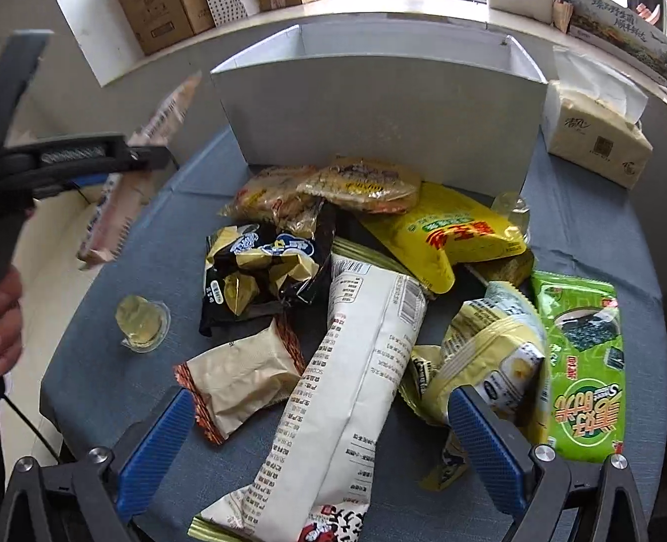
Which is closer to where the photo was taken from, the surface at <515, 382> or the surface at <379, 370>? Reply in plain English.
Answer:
The surface at <515, 382> and the surface at <379, 370> differ in depth, and the closer of them is the surface at <515, 382>.
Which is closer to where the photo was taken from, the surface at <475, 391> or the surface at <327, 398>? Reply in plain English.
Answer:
The surface at <475, 391> and the surface at <327, 398> differ in depth, and the closer of them is the surface at <475, 391>.
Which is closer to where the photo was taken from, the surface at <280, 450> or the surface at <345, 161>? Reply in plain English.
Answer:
The surface at <280, 450> and the surface at <345, 161> differ in depth, and the closer of them is the surface at <280, 450>.
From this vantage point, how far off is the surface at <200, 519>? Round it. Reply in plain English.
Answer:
The surface at <200, 519> has a depth from the camera of 10 centimeters.
